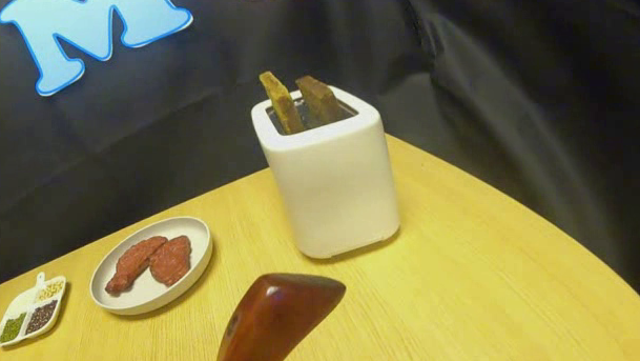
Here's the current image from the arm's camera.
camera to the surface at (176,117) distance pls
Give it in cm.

about 65.8 centimeters

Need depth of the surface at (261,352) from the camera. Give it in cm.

about 9.8 centimeters

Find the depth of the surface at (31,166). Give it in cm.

about 53.8 centimeters

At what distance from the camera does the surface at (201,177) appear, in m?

about 0.722 meters

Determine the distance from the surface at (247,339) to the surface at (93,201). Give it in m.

about 0.716 meters

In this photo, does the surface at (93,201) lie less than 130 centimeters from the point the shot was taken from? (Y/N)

Y

